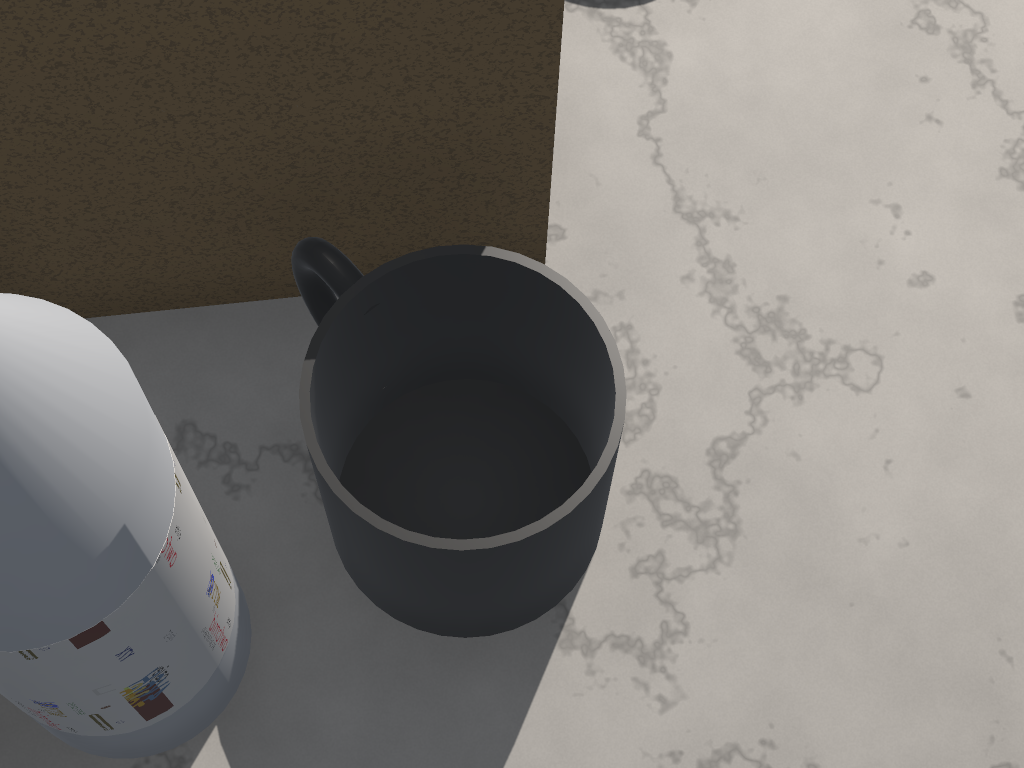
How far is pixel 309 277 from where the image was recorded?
1.807 feet

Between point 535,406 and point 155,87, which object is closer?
point 155,87

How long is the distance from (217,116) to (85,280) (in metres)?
0.112

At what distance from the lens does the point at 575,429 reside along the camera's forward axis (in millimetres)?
587

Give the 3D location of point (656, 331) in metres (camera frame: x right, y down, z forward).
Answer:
(0.050, -0.018, 0.611)

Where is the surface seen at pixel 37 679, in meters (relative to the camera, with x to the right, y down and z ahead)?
(-0.119, 0.074, 0.444)

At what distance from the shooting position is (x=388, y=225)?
571 mm

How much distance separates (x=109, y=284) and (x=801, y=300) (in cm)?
23.6

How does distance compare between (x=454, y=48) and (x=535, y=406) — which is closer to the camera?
(x=454, y=48)

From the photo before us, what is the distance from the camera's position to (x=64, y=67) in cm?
46.4

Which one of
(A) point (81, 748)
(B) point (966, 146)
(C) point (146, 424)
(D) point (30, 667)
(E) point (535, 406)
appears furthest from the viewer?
(B) point (966, 146)

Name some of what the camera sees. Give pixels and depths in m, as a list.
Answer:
- mug (459, 430): 0.592 m

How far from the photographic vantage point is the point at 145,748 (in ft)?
1.784

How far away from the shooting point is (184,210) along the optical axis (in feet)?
1.789

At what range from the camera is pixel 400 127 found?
51.4 centimetres

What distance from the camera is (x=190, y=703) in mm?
525

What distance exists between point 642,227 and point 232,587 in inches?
7.81

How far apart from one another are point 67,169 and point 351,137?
0.083 meters
